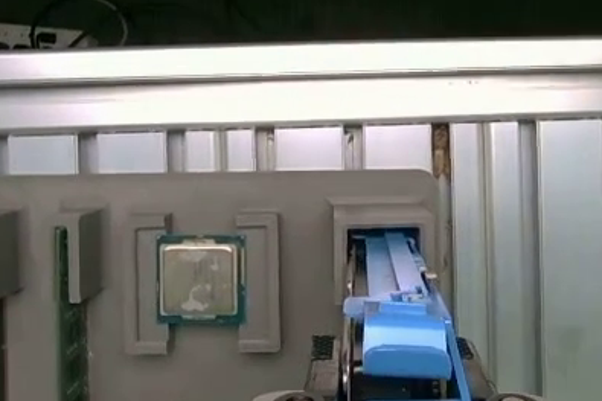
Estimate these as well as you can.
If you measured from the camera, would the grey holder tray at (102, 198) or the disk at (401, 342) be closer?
The disk
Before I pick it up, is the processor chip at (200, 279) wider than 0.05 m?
No
